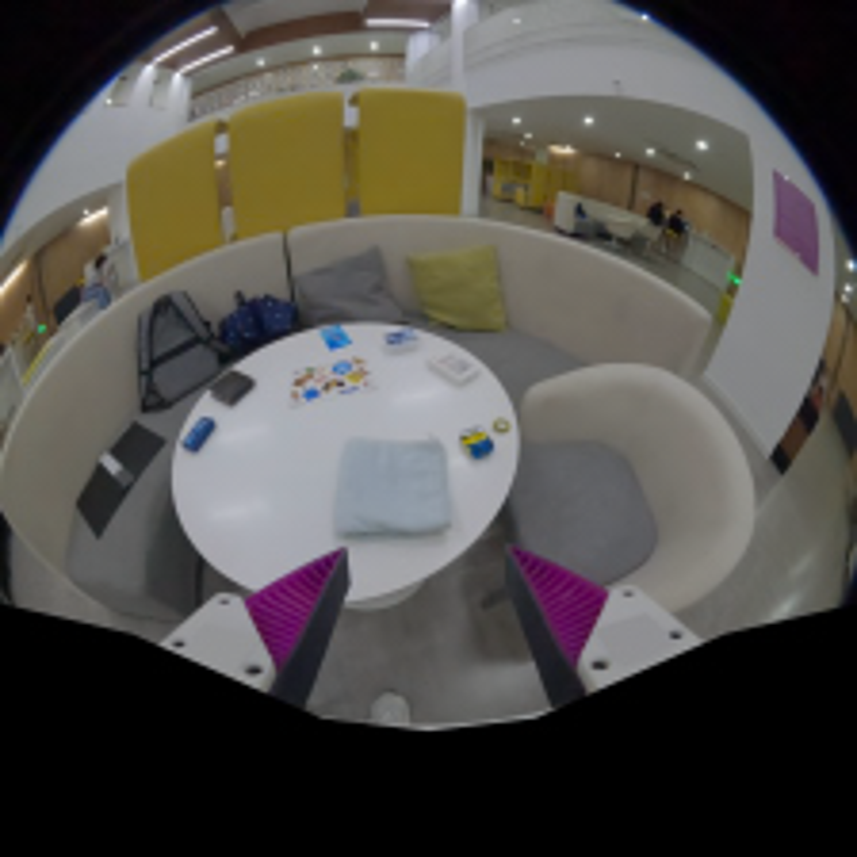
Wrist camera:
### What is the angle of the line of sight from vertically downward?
42 degrees.

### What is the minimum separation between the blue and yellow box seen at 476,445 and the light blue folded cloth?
0.041 m.

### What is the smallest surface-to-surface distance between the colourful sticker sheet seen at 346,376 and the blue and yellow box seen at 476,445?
0.256 m.

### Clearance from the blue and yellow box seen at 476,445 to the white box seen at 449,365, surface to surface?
0.168 m.

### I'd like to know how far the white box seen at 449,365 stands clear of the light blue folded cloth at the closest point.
0.192 m.

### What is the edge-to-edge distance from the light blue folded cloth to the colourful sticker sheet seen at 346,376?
0.161 m.

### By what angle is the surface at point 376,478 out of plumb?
89 degrees.

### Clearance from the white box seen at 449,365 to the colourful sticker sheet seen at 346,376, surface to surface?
0.148 m.

